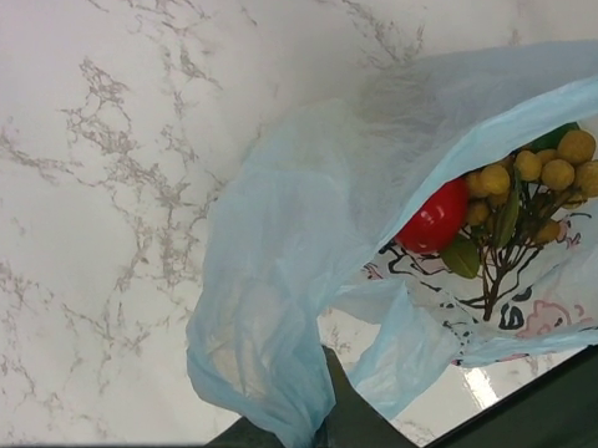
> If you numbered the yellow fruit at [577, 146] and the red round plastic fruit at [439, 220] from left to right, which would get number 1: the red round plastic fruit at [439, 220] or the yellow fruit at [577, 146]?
the red round plastic fruit
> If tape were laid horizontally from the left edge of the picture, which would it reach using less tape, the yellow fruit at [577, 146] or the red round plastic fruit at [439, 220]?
the red round plastic fruit
